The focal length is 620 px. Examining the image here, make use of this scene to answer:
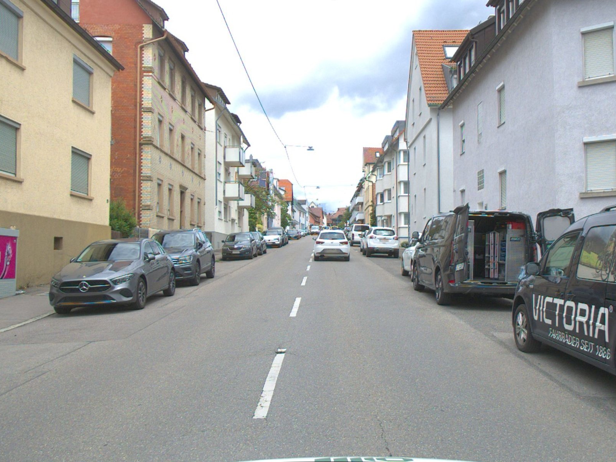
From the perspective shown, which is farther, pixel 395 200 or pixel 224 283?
pixel 395 200

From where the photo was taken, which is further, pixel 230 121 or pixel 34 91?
pixel 230 121

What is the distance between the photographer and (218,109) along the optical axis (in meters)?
48.6

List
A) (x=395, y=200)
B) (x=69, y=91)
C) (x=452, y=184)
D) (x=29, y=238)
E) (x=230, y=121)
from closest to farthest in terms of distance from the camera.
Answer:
(x=29, y=238)
(x=69, y=91)
(x=452, y=184)
(x=230, y=121)
(x=395, y=200)

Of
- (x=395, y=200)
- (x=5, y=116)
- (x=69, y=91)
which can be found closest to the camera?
(x=5, y=116)

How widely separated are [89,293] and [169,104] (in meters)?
22.2

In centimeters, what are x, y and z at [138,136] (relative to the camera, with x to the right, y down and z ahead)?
(-802, -425, 2965)

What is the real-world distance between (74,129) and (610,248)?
717 inches

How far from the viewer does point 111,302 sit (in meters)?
12.4

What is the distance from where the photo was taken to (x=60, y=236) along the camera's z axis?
19274 millimetres

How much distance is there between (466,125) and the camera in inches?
1120

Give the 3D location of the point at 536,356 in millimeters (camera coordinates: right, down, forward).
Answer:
(2969, 1552, 7991)

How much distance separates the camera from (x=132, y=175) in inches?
1165

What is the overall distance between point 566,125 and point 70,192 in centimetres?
1515

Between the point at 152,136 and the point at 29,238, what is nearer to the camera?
the point at 29,238

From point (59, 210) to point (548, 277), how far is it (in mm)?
15872

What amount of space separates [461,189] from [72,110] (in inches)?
696

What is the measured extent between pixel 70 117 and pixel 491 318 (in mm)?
14985

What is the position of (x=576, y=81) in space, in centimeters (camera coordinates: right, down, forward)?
(758, -403, 1727)

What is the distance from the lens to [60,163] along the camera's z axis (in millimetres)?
19377

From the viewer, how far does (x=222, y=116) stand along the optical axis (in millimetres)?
50874

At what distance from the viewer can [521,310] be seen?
852 centimetres

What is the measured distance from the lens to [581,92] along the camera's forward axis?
17181 millimetres
